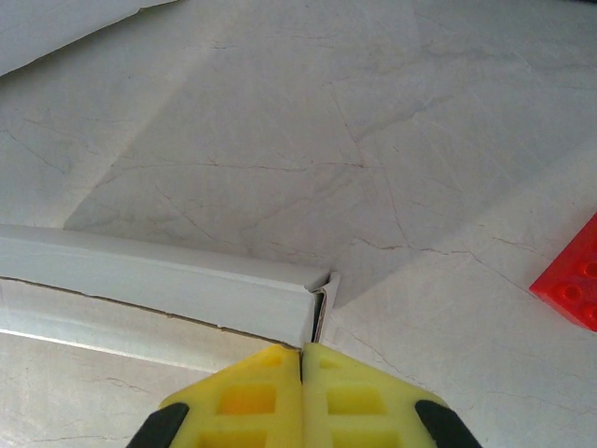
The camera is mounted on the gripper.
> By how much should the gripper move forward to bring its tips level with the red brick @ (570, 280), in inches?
3.7
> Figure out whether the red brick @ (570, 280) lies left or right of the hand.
right
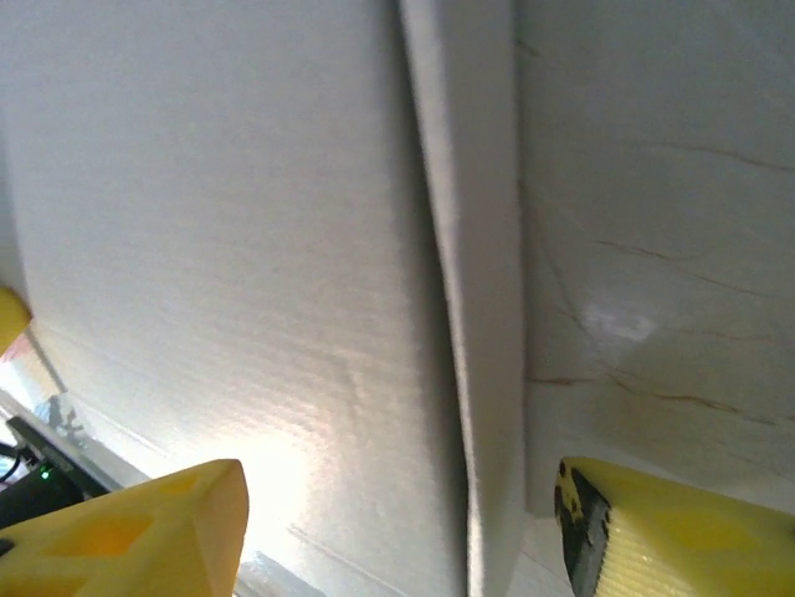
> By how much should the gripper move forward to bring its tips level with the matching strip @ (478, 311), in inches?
0.5
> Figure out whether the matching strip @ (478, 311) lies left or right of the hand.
right
